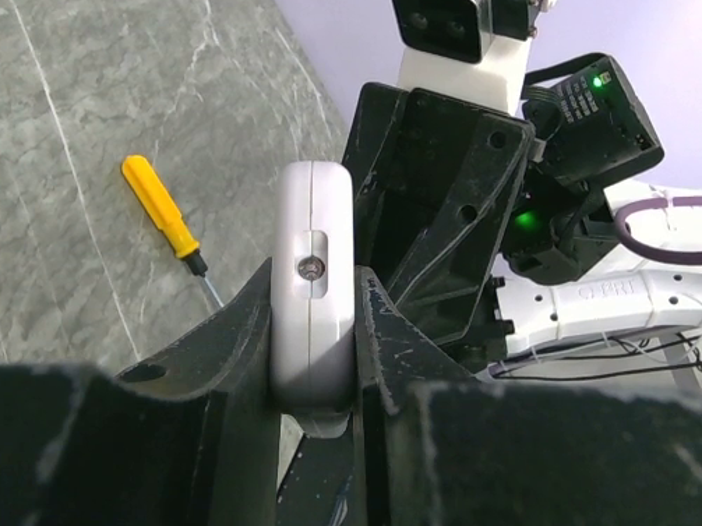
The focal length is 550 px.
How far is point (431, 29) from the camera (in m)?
0.24
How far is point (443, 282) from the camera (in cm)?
23.6
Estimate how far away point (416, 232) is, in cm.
25.8
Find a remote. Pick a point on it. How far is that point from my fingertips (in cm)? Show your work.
Where the fingertips would meet: pixel (323, 276), depth: about 14.9 cm
Remote: pixel (314, 222), depth: about 11.1 cm
Forward = object depth - fingertip depth = 11.1 - 14.9 = -3.8 cm
Right of the fingertips: about 0.0 cm
Down from the fingertips: about -1.5 cm
Distance = sqrt(forward^2 + right^2 + down^2) = sqrt((-3.8)^2 + 0.0^2 + (-1.5)^2) = 4.1 cm
